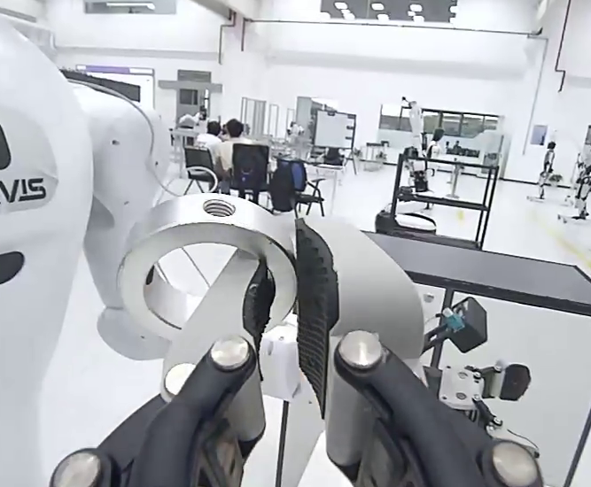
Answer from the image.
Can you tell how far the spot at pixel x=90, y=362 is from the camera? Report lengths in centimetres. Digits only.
210.2

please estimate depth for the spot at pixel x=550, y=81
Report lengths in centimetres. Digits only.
559.3

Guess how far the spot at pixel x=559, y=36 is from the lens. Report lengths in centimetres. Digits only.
546.5

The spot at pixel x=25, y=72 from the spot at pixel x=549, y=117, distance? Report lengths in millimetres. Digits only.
6726

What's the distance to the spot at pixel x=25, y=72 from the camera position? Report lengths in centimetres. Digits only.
28.1

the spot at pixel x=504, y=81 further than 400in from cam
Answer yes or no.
no

